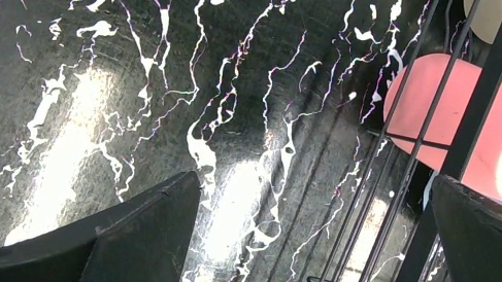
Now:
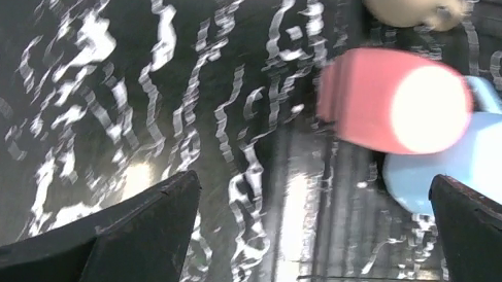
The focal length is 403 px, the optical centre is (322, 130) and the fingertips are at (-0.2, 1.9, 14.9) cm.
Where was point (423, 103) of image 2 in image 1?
out of view
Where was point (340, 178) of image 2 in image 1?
[373, 181]
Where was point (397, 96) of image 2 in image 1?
out of view
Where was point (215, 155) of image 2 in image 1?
[252, 122]
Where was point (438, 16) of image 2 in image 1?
out of view
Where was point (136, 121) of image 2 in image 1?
[171, 60]
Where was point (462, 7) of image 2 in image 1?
out of view
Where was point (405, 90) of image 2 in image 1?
out of view
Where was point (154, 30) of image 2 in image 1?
out of view
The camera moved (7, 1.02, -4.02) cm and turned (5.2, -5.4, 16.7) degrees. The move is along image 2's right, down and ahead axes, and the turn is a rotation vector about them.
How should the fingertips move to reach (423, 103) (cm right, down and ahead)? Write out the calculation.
In image 1: out of view, so can't triangulate
Estimated depth ≈ 23.2 cm
Right of the camera = (x − centre x) × depth / focal length = (423 − 322) × 23.2 / 403 = 5.8 cm
Down from the camera = (y − centre y) × depth / focal length = (103 − 130) × 23.2 / 403 = -1.6 cm
Offset = (right, down, depth) − fingertips = (5.8, -1.6, 23.2) − (-0.2, 1.9, 14.9) = (6.0, -3.5, 8.3) cm
Between the fingers? no
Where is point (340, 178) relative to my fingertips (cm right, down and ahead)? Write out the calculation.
In image 1: (373, 181)
Lens distortion: small
With the camera's turn undone = (373, 181) rotated by (-5.2, 5.4, -16.7) degrees = (431, 196)
Disparity in x = 431 − 340 = 91 px
Pixels from centre = 431 − 322 = 109 px
Depth = (focal length × move right − pixels from centre × move ahead) / disparity = (403 × 7 − 109 × (-4.02)) / 91 = (2821 − (-438.18)) / 91 = 3259.18 / 91 = 35.8 cm
Right of the camera = (x − centre x) × depth / focal length = (340 − 322) × 35.8 / 403 = 1.6 cm
Down from the camera = (y − centre y) × depth / focal length = (178 − 130) × 35.8 / 403 = 4.3 cm
Offset = (right, down, depth) − fingertips = (1.6, 4.3, 35.8) − (-0.2, 1.9, 14.9) = (1.8, 2.4, 20.9) cm
Between the fingers? no
